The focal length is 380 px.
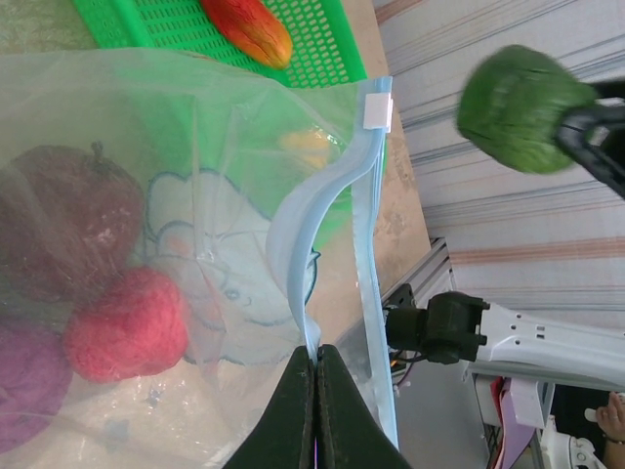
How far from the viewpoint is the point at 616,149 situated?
7.16 inches

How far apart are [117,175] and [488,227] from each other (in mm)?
699

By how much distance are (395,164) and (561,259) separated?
0.359m

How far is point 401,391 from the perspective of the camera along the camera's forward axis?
61.2 centimetres

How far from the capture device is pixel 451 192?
0.782 m

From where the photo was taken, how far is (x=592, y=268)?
67.5 cm

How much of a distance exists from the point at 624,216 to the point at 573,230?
74mm

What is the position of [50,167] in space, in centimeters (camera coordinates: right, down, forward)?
(-17.4, -4.3, 25.4)

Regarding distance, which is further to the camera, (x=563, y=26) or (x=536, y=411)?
(x=536, y=411)

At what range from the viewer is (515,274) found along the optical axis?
757 mm

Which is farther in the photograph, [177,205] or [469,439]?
[469,439]

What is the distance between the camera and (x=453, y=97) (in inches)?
28.51

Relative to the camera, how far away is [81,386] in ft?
0.843

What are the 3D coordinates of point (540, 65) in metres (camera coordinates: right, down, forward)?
(0.116, -0.083, 0.188)

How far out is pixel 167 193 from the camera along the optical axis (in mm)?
274

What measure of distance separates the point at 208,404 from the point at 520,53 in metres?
0.351

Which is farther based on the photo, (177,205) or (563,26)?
(563,26)

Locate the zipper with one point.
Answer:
(298, 230)
